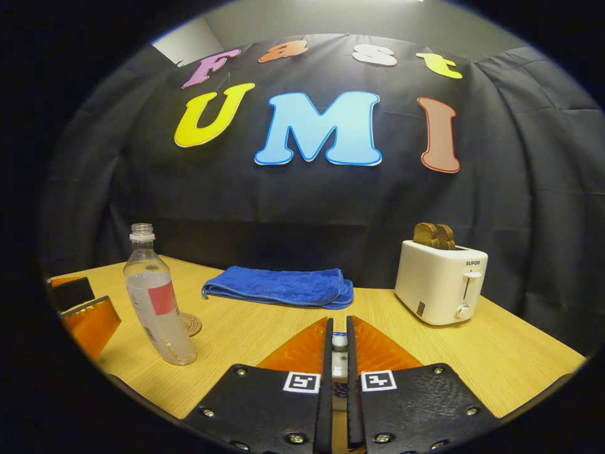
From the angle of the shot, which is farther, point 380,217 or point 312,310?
point 380,217

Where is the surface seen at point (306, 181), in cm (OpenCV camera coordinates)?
(0.8, -13.3, 50.8)

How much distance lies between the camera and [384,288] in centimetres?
49.8

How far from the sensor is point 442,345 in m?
0.207

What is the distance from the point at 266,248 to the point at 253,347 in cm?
33.3

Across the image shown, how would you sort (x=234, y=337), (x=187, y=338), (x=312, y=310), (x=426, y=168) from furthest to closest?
(x=426, y=168), (x=312, y=310), (x=234, y=337), (x=187, y=338)

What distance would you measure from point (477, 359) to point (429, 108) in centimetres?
74.9

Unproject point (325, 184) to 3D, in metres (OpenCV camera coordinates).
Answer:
(0.056, -0.123, 0.501)

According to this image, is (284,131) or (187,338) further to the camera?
(284,131)

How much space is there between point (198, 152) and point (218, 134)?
0.093 m

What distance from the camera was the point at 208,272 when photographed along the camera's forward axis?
56.7 centimetres

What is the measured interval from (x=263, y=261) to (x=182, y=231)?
0.325m

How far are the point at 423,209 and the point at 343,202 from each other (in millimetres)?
223

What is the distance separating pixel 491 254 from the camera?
0.399 m

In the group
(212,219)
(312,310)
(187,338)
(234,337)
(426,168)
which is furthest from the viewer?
(212,219)

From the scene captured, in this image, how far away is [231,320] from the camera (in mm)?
317

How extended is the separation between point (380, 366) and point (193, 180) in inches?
26.71

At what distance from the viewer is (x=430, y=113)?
0.449 metres

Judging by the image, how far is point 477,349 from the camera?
164 millimetres

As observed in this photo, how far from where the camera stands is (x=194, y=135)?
0.550 m

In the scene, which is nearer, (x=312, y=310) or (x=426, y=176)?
(x=312, y=310)

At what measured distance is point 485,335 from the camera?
0.192 m

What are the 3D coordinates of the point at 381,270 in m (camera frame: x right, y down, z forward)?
(0.208, 0.131, 0.495)
